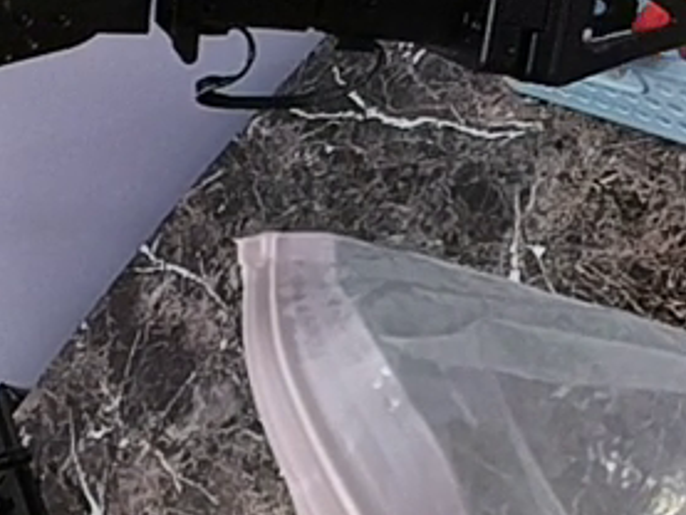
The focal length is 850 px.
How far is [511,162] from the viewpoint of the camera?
49.7 centimetres

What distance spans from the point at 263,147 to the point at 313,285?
0.55 metres

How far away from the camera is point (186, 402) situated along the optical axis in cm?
56.1

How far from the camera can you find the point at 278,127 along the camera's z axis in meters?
0.69

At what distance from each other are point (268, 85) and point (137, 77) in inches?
4.49

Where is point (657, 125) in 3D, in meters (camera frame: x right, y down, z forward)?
(0.164, -0.072, 0.422)

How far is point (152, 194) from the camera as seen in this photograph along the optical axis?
748 millimetres

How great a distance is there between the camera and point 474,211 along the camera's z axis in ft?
1.62

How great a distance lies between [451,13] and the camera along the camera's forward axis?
30.9 centimetres

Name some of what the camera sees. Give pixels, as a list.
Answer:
- pinkish zipper [352, 466]

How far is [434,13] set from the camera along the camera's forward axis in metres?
0.31

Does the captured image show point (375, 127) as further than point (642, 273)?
Yes

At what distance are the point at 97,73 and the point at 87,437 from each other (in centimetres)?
29.7

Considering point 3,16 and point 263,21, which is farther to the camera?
point 263,21

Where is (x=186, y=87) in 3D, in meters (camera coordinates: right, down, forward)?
(-0.137, -0.149, 0.728)

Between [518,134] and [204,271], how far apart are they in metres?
0.26

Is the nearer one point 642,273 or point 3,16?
point 3,16

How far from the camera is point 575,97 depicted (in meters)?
0.47
